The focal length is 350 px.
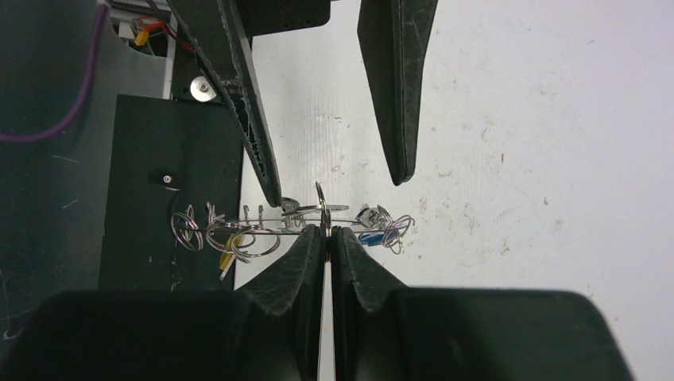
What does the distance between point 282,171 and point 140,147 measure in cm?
15.2

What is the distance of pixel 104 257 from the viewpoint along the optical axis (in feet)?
1.142

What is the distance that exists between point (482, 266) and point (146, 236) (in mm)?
409

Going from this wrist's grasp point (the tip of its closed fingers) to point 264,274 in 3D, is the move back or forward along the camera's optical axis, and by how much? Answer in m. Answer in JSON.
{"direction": "back", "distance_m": 0.058}

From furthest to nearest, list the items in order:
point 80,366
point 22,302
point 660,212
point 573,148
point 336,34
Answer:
point 660,212
point 573,148
point 336,34
point 22,302
point 80,366

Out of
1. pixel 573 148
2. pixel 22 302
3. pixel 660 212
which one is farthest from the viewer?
pixel 660 212

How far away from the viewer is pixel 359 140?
42.8 centimetres

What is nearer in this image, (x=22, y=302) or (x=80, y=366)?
(x=80, y=366)

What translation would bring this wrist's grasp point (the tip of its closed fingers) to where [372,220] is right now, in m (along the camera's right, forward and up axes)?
(0.049, 0.272, -0.019)

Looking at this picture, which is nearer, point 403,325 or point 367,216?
point 403,325

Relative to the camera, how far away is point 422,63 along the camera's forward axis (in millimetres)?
111

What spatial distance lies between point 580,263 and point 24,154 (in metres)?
0.702

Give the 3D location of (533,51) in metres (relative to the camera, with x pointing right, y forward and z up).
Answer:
(0.295, 0.506, 0.206)

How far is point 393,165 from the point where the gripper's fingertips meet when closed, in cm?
4.2

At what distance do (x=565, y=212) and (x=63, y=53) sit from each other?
659 millimetres

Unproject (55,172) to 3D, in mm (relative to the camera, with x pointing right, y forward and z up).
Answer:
(-283, 346, 18)

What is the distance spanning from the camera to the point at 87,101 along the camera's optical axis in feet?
1.170

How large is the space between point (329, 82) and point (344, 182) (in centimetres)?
12.6

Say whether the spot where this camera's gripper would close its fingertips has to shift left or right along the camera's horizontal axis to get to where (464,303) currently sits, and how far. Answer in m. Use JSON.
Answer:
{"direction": "right", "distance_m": 0.016}

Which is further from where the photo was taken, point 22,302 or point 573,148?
point 573,148

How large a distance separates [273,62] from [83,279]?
31.0 centimetres

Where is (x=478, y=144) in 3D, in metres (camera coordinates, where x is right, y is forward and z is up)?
(0.197, 0.471, 0.063)

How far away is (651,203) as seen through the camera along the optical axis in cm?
54.1

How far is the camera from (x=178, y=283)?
1.191 ft

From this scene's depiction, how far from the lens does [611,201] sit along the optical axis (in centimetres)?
52.1

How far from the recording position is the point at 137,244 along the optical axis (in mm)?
356

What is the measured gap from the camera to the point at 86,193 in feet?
1.151
